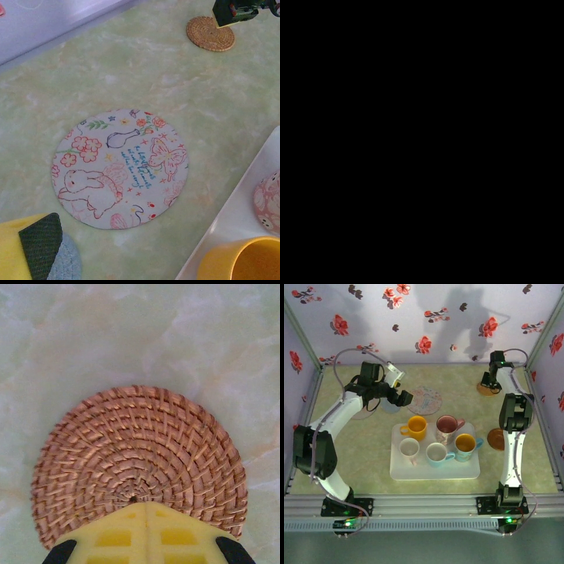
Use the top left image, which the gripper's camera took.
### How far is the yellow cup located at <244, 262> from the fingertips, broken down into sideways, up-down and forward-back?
Right: 8.7 centimetres; down: 18.5 centimetres; forward: 9.7 centimetres

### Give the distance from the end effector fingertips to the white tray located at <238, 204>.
Roughly 24.2 centimetres

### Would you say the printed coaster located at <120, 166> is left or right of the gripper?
Left

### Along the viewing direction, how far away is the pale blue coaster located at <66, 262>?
Roughly 24.6 centimetres

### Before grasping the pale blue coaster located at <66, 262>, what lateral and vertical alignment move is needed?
Left: 11.3 centimetres; down: 16.4 centimetres

